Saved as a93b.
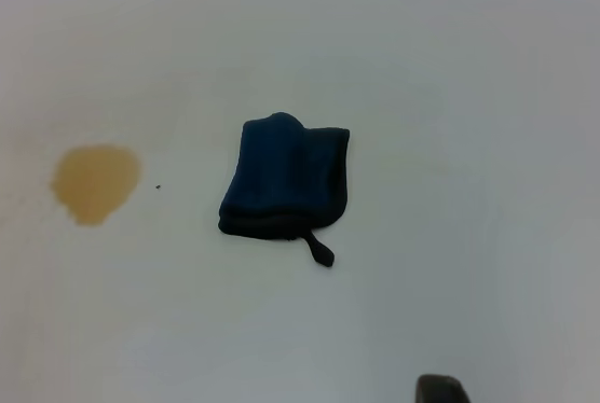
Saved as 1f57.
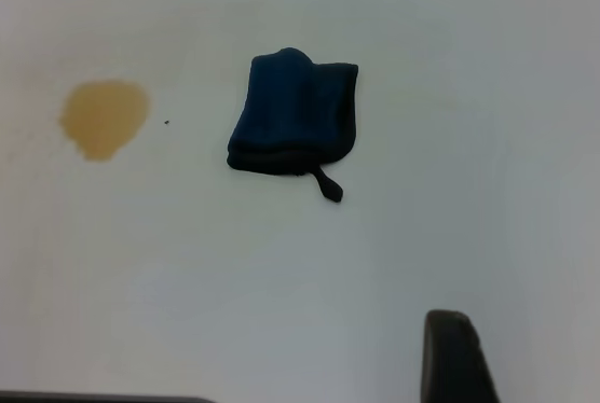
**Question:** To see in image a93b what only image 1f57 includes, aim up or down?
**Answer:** Down

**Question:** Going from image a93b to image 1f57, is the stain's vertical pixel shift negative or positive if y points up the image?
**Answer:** Positive

